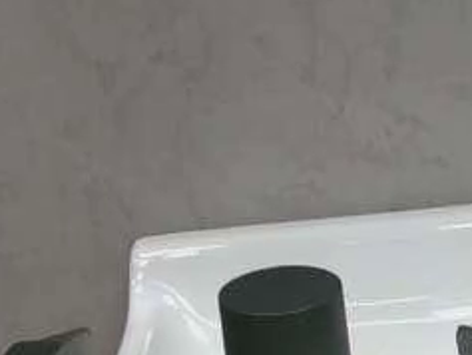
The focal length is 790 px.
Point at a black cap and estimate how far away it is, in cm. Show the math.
Position in the image: (285, 342)
Endpoints: (224, 344), (344, 330)
Size in pixels = √((344 − 224)² + (344 − 330)²) = 121 px
Physical size ≈ 3.3 cm
Depth = focal length × physical size / size in pixels = 790 × 3.3 / 121 = 21.5 cm
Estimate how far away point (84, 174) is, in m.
0.434
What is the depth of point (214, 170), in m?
0.432
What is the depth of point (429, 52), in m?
0.413
